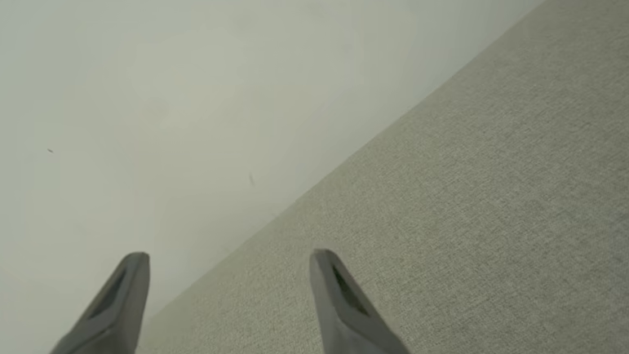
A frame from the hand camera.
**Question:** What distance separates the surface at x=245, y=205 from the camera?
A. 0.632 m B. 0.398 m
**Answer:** A. 0.632 m

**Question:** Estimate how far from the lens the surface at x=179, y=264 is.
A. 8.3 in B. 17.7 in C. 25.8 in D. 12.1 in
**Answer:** C. 25.8 in

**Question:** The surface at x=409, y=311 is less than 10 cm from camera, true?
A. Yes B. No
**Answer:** B. No

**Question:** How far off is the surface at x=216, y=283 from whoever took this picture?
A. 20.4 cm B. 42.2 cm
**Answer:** B. 42.2 cm

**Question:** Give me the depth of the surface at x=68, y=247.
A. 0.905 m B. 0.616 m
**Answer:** B. 0.616 m

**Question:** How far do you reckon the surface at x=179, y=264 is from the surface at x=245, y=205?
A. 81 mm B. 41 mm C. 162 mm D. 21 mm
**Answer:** C. 162 mm

